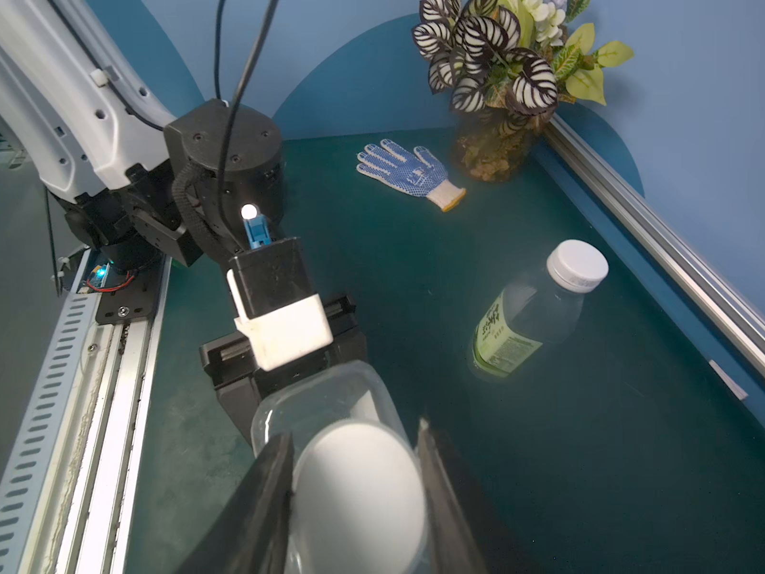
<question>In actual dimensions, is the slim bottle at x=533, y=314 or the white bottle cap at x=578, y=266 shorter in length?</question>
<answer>the white bottle cap</answer>
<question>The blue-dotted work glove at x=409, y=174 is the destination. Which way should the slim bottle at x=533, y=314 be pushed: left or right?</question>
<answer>left</answer>
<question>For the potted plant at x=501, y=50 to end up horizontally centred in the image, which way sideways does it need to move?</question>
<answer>left</answer>
